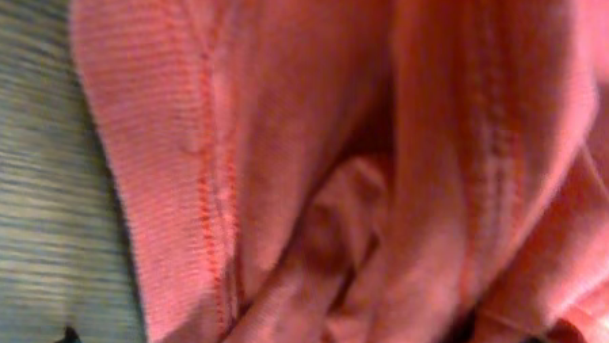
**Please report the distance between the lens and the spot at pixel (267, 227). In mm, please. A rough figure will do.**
92 millimeters

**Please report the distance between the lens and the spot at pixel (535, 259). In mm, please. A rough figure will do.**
81 millimeters

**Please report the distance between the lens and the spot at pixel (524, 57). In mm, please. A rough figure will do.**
64 millimeters

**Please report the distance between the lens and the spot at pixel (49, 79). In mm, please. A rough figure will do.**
75 millimeters

